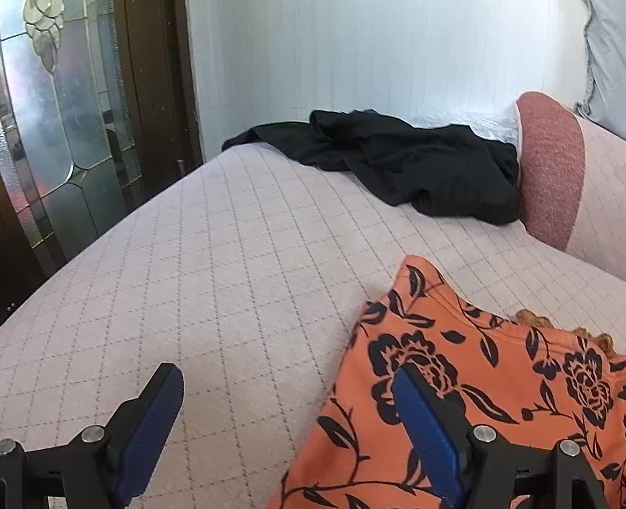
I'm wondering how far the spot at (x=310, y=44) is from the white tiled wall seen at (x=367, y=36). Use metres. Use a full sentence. As the crow flies, the white tiled wall seen at (x=367, y=36) to the spot at (x=310, y=44) is 0.151 m.
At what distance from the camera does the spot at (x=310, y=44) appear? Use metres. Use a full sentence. The distance between the lens and the spot at (x=310, y=44) is 0.719 m.
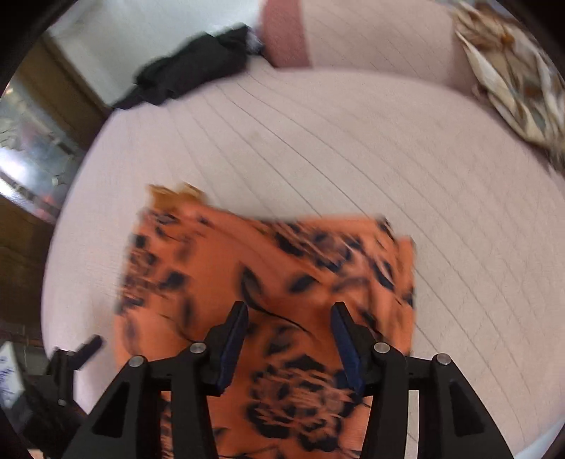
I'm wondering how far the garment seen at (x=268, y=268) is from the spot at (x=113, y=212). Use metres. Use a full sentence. As the crow flies, the spot at (x=113, y=212) to the garment seen at (x=268, y=268) is 0.302 m.
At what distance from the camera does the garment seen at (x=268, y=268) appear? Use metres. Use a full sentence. The distance between the lens and the garment seen at (x=268, y=268) is 0.141 m.
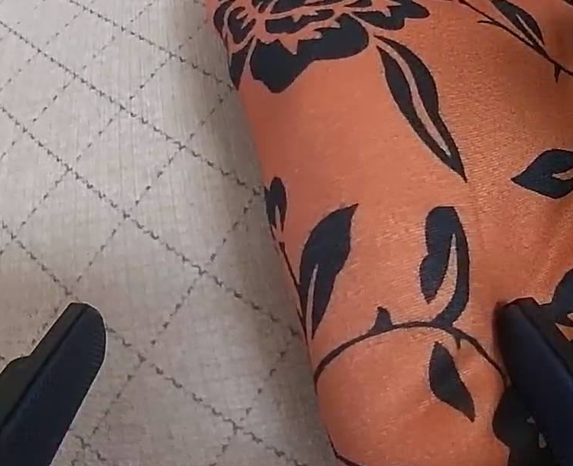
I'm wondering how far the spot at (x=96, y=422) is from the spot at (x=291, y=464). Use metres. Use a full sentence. As the crow flies, the spot at (x=291, y=464) to the spot at (x=96, y=422) is 0.056 m.
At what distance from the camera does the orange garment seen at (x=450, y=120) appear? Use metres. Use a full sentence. The distance between the lens and the orange garment seen at (x=450, y=120) is 0.109 m.
